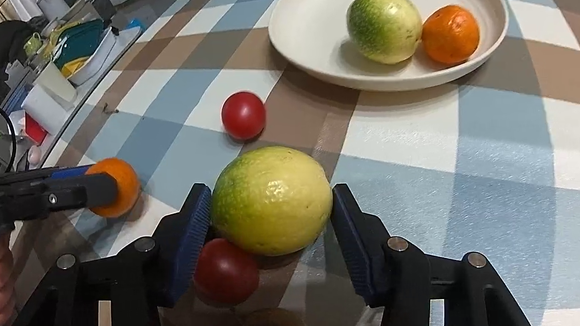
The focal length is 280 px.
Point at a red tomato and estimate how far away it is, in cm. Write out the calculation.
Position in the image: (243, 115)
Opposite edges: (236, 92), (251, 141)
Span in the image = sqrt((251 - 236)**2 + (141 - 92)**2) = 51 px
Real span ~ 3.2 cm
Distance from the camera = focal length * real span / span in the image = 280 * 3.2 / 51 = 17.6 cm
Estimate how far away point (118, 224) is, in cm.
18.1
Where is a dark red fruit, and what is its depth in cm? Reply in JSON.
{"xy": [227, 271], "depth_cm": 10.8}
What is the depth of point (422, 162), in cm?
13.2
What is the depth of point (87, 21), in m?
0.708
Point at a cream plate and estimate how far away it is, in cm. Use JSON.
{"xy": [302, 25], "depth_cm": 23.6}
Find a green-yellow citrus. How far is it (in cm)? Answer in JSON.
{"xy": [272, 200], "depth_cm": 9.7}
